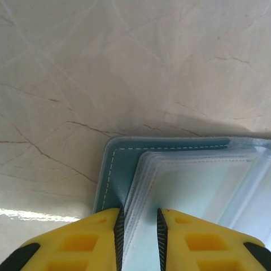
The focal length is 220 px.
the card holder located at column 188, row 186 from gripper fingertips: 24 mm
